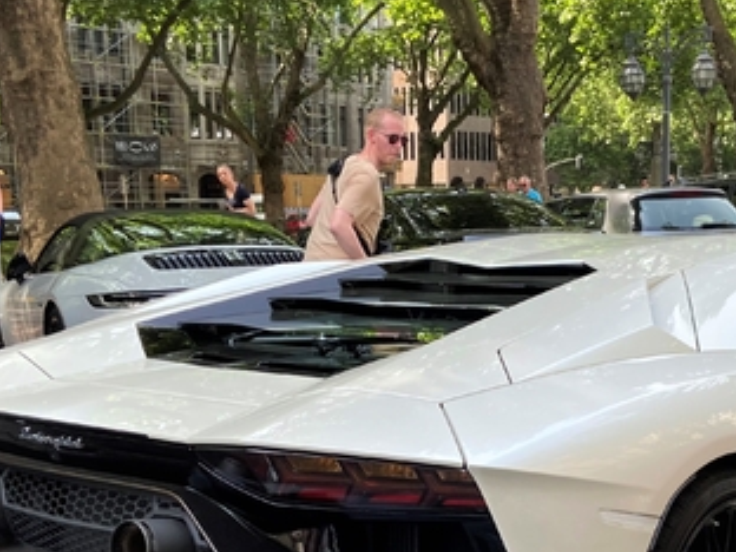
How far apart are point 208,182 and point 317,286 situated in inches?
2267

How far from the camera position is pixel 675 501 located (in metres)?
2.50

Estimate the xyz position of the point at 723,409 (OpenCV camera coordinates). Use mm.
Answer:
(849, 317, 2648)

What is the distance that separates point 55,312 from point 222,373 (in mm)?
5561

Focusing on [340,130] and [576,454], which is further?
[340,130]

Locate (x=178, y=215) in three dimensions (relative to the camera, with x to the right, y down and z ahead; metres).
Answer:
(-1.45, -0.45, 9.00)

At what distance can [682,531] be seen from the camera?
8.09 ft

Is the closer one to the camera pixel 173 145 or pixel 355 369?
pixel 355 369

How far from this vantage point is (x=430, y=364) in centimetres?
260

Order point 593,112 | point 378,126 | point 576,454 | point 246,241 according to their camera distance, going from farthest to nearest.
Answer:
point 593,112, point 246,241, point 378,126, point 576,454

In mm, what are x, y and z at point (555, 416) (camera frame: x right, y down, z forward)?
(395, 295, 2364)

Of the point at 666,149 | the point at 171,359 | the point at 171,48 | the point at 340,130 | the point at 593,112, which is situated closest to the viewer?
the point at 171,359

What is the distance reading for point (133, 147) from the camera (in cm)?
5195

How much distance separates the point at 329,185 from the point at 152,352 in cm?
393

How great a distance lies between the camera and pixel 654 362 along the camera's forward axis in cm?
271

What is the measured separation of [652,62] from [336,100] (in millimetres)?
35171

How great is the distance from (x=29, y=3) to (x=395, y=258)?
22.2ft

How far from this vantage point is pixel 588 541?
2.28 metres

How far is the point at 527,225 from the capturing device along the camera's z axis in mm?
9969

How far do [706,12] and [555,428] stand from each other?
1880cm

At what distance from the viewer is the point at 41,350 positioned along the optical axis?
3.43m

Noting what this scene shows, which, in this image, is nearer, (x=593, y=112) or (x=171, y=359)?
(x=171, y=359)

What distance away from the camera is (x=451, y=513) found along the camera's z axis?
2200 mm
